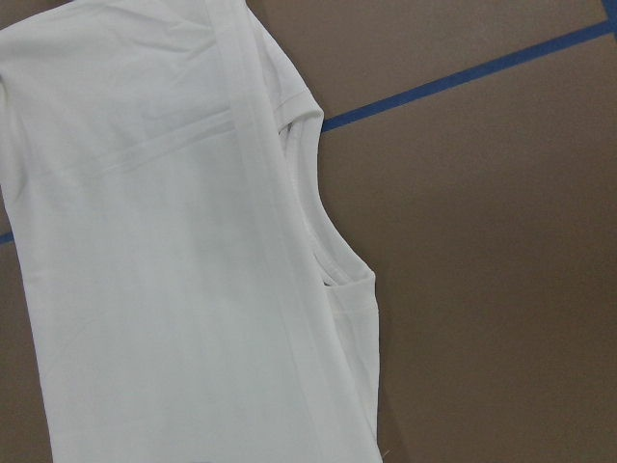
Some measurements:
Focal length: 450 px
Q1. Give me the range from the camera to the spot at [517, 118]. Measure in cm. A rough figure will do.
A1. ~34 cm.

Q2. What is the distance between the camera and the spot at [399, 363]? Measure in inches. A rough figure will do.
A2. ~13 in.

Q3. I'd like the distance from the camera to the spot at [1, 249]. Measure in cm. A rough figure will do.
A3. ~48 cm.

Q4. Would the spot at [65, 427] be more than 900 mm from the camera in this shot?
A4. Nope.

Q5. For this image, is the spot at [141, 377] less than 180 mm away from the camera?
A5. Nope.

